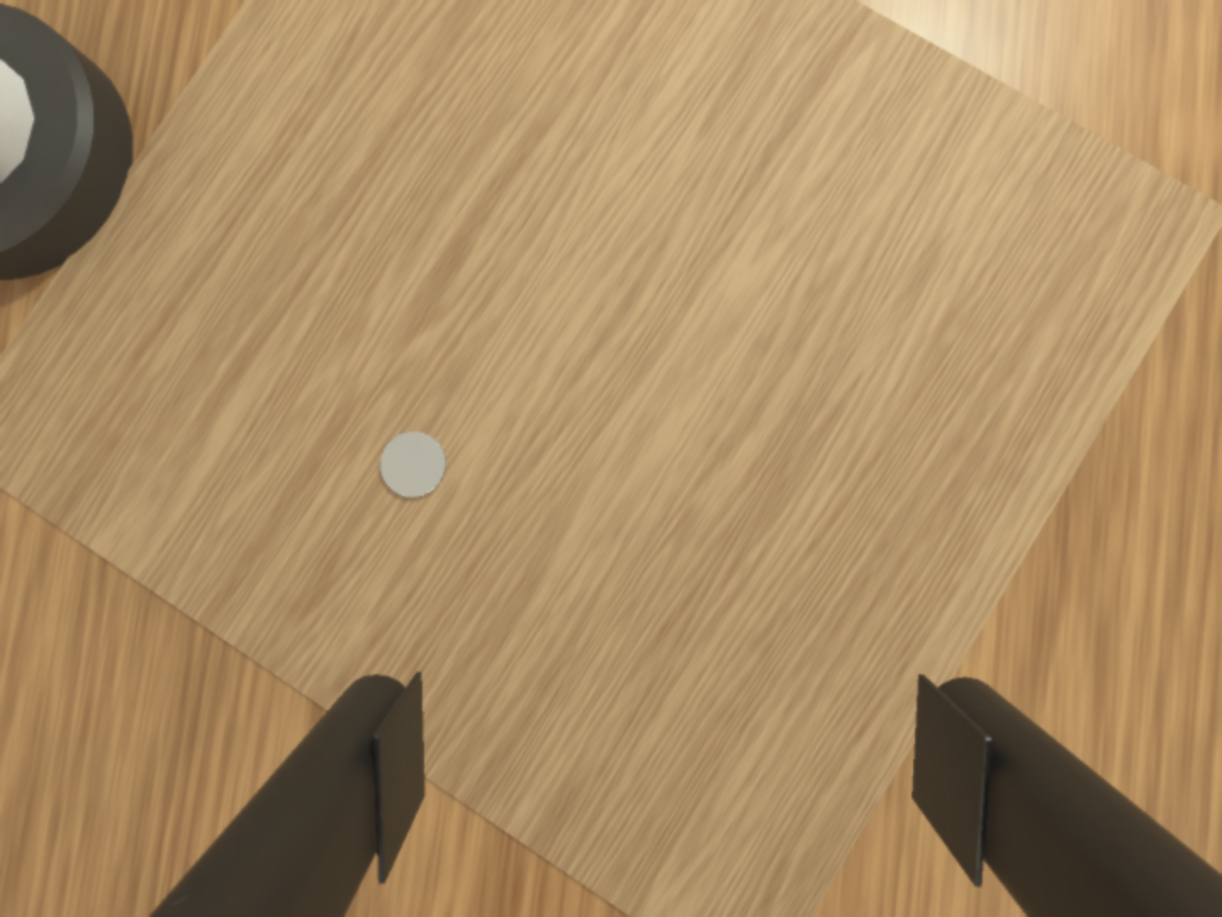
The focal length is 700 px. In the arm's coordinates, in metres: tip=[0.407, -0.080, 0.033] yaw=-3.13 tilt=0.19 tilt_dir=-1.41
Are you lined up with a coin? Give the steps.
Coin: pixel (413, 464)
Where the gripper would land: (652, 634)
Gap right in the picture ~ -0.079 m
Gap up in the picture ~ 0.055 m
Picture right, in the arm's axes = (cos(yaw), sin(yaw)) = (cos(-3.13), sin(-3.13)) = (-1.000, -0.012)
Picture up, in the arm's axes = (-sin(yaw), cos(yaw)) = (0.012, -1.000)
Move = gap right * picture right + gap up * picture up = -0.079 * (-1.000, -0.012) + 0.055 * (0.012, -1.000) = (0.080, -0.054) m
Target = tip + move = (0.407, -0.080) + (0.080, -0.054) = (0.487, -0.134) m
Distance to move = sqrt(0.080**2 + (-0.054)**2) = 0.097 m
Lined up (within 0.02 m)? 0.097 >= 0.02, so no
